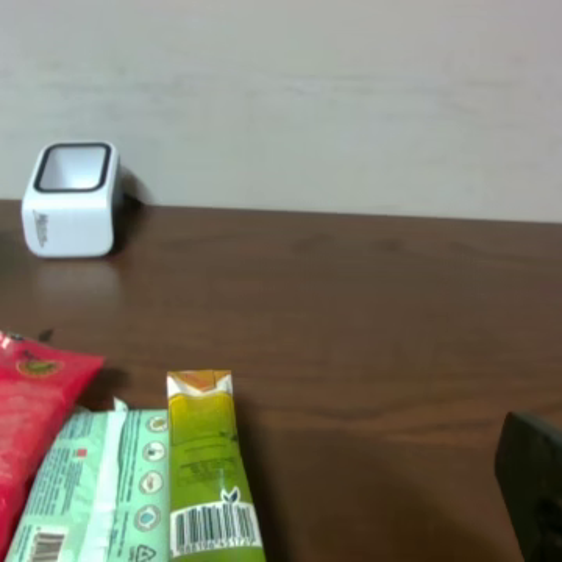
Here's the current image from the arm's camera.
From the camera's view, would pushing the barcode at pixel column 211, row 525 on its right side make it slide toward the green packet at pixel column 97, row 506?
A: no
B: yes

B: yes

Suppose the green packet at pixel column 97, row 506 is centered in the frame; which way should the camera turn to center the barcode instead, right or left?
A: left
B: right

B: right

